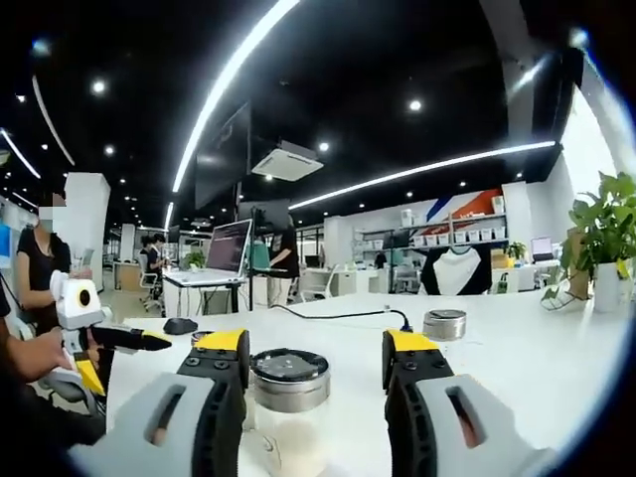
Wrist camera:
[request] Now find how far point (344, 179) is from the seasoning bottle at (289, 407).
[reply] Around 4.85 meters.
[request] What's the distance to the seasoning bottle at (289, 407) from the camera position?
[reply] About 0.09 meters.
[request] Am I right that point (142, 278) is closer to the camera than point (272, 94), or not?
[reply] No.
